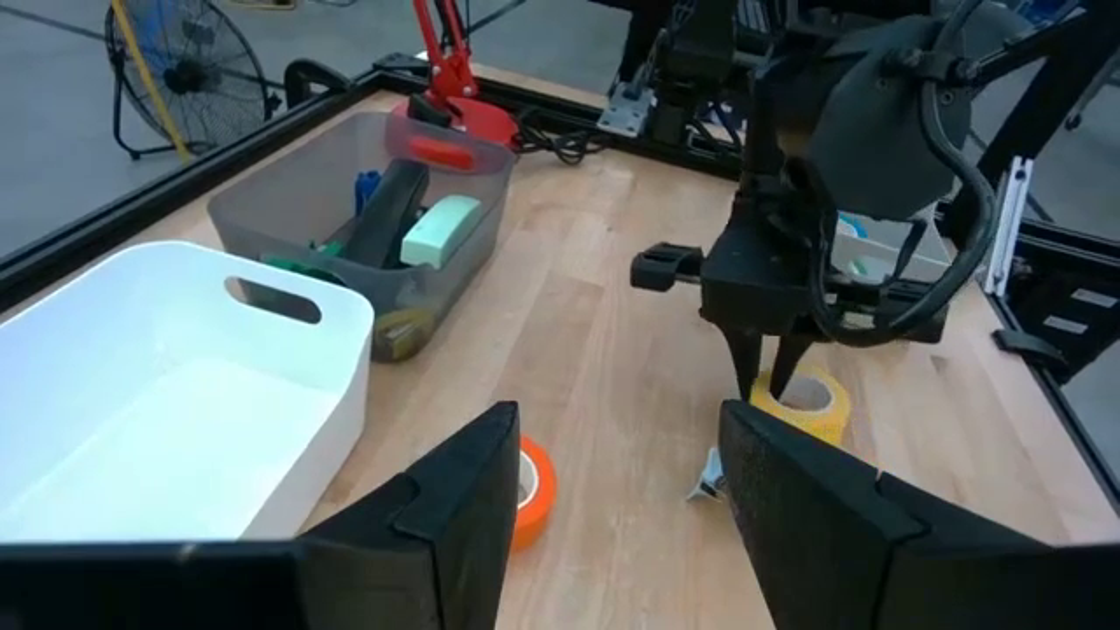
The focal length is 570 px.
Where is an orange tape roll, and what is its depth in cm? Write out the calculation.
Position in the image: (534, 471)
Opposite edges: (531, 545), (539, 447)
Size in the image = √((539 − 531)² + (545 − 447)²) = 98 px
True size ≈ 5.0 cm
Distance from the camera = focal length × true size / size in the image = 570 × 5.0 / 98 = 29.1 cm
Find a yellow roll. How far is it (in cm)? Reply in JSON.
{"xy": [814, 394], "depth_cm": 37.7}
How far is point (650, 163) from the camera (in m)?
0.68
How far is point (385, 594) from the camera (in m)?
0.05
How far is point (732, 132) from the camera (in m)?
0.69
